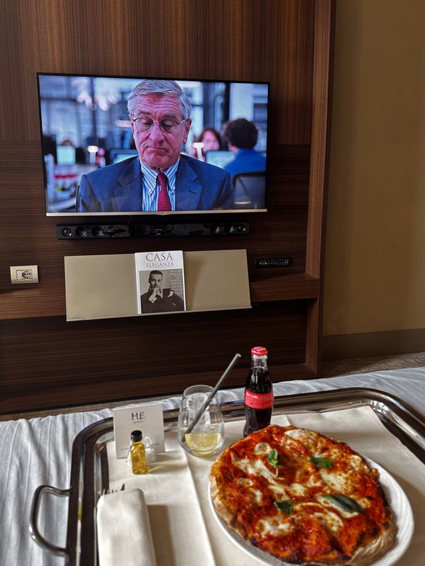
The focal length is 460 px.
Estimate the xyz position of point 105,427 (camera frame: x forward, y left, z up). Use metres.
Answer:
(1.07, 0.25, -0.33)

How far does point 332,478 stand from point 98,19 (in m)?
2.23

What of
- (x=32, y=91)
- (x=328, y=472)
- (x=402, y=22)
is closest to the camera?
(x=328, y=472)

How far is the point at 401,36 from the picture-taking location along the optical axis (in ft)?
8.79

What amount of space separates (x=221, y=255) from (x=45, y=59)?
50.8 inches

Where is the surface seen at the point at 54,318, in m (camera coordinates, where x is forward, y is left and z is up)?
(2.42, 0.84, -0.19)

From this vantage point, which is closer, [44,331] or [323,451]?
[323,451]

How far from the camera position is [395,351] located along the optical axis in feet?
10.4

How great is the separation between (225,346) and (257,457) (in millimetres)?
1801

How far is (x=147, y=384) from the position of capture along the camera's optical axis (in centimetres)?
250

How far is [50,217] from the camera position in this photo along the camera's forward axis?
7.48 ft

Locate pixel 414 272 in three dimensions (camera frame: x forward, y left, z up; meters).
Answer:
(3.08, -1.35, 0.07)

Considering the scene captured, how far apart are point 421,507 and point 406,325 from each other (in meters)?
2.51

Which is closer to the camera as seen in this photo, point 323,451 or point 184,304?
point 323,451

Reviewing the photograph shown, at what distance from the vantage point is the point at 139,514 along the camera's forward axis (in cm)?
78

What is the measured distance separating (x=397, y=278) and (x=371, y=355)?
0.55 metres

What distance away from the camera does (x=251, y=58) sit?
237cm

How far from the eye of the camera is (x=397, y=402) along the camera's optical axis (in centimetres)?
115

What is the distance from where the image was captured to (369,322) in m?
3.08

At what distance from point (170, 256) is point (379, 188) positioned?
145cm

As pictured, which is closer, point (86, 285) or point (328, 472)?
point (328, 472)

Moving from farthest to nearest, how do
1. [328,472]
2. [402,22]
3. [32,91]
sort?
1. [402,22]
2. [32,91]
3. [328,472]

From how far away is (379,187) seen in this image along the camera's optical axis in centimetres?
287
